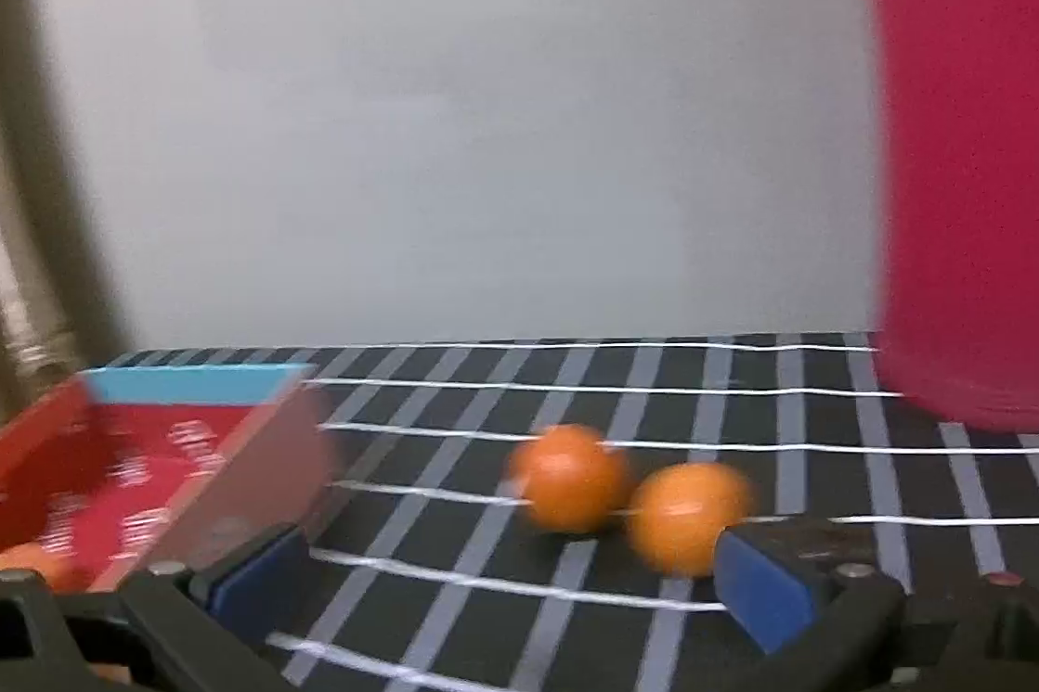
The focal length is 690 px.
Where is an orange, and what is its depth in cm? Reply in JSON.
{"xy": [681, 511], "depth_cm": 21.6}
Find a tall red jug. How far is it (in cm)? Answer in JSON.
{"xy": [1011, 96], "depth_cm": 20.2}
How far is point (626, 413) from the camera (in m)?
0.336
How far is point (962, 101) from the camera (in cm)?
21.9
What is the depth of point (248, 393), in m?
0.321
